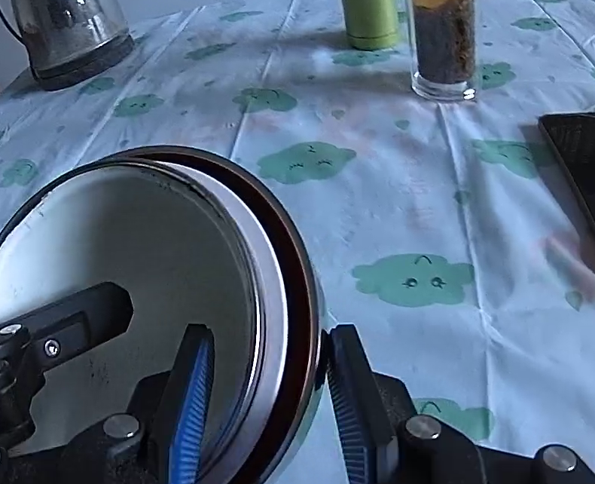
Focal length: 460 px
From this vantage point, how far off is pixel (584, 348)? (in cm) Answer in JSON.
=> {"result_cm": 19.9}
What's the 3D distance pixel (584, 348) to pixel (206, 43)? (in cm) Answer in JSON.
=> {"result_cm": 54.5}
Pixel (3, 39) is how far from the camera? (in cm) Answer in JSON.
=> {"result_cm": 186.9}
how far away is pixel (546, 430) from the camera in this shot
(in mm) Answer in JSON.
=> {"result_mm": 177}
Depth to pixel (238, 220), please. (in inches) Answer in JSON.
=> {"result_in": 4.9}
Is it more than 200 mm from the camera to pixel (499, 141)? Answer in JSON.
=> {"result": true}
